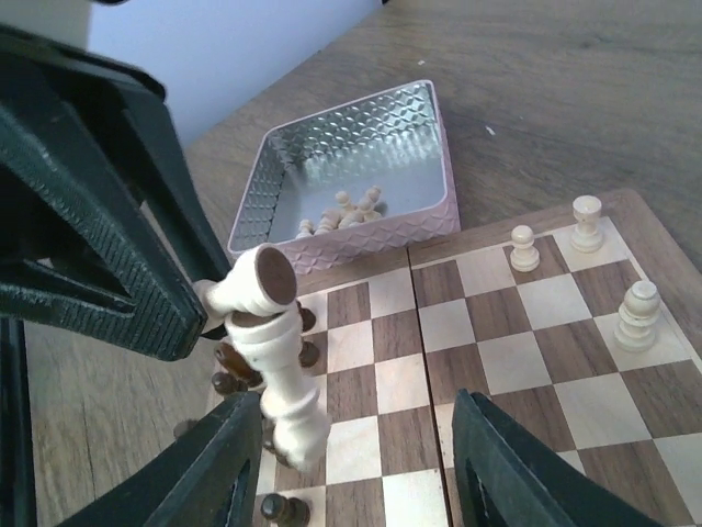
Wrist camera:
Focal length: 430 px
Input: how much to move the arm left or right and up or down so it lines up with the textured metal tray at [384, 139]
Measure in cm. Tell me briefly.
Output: The move is 2.9 cm right and 0.2 cm up.
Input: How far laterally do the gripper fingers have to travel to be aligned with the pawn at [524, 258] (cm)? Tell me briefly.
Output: I'd say 9.7 cm right.
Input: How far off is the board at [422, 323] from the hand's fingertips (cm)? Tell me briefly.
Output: The gap is 16.3 cm.
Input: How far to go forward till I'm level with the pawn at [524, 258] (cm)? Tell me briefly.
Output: 15.2 cm ahead.
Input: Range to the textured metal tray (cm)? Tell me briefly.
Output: I'd say 42.9 cm.
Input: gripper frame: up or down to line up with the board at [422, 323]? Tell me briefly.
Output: Go down.
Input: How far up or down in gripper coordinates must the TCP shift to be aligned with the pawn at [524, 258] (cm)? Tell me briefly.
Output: You'd move 2.9 cm down.
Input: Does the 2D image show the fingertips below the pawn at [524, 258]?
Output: Yes.
